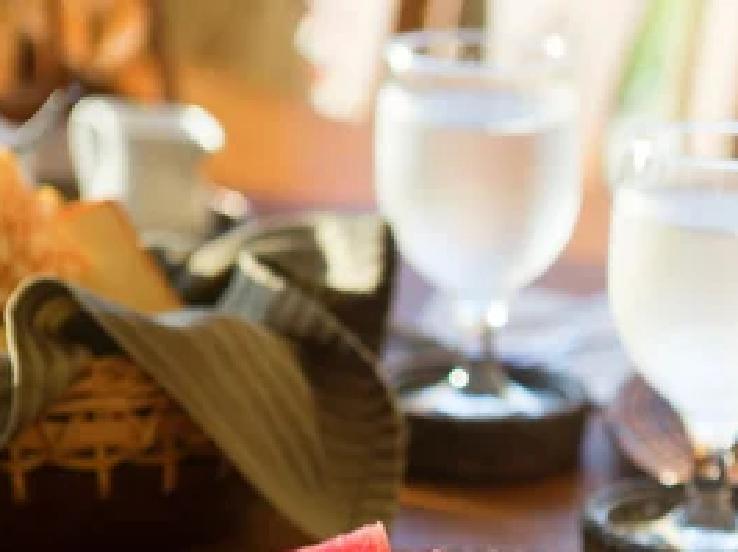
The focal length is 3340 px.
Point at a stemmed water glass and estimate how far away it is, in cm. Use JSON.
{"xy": [719, 289], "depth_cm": 126.8}
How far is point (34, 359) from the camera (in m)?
1.218
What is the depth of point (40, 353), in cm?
122.2
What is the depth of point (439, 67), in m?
1.417
